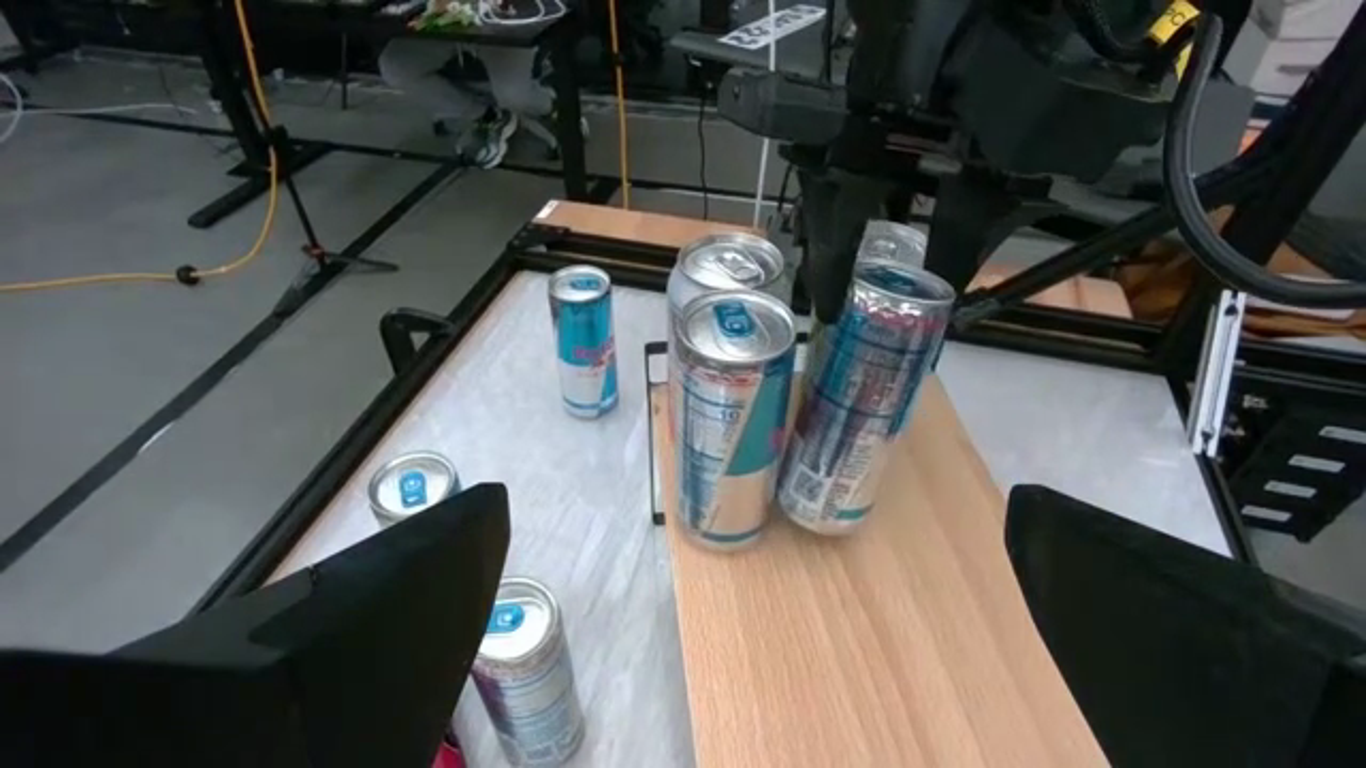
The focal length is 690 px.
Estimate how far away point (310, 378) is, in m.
1.929
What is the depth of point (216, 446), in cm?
174.5
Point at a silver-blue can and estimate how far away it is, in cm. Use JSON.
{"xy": [581, 284], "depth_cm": 57.7}
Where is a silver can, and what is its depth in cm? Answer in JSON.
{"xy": [415, 481], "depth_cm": 41.9}
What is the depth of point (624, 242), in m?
0.855
